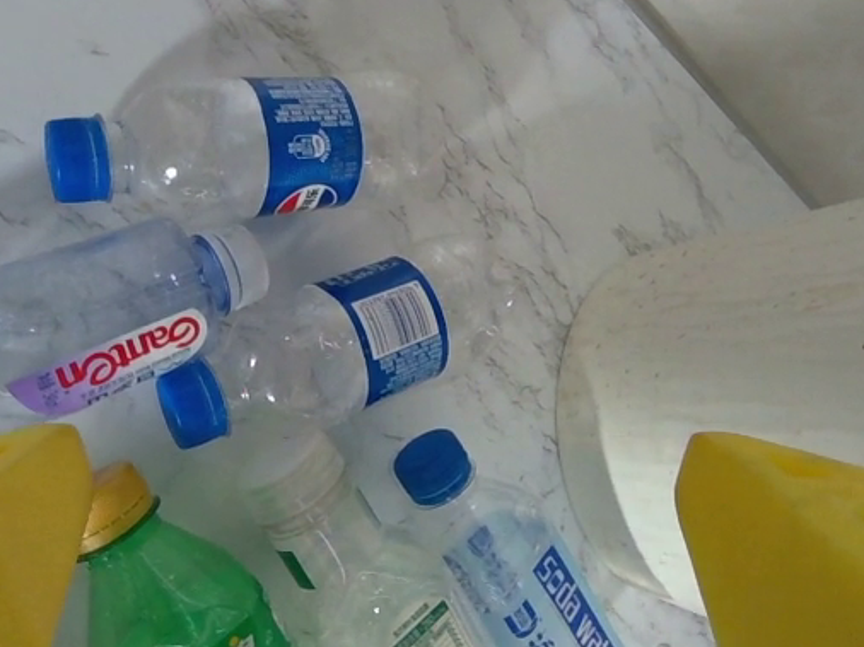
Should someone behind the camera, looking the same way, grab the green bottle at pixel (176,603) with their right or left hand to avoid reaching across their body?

left

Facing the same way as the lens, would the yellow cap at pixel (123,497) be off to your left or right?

left

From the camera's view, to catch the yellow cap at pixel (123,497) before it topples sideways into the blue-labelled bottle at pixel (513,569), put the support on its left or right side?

right

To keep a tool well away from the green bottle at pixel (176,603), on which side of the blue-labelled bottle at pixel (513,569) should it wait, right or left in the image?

right

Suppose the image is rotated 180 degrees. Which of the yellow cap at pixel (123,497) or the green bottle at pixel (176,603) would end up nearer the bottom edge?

the yellow cap

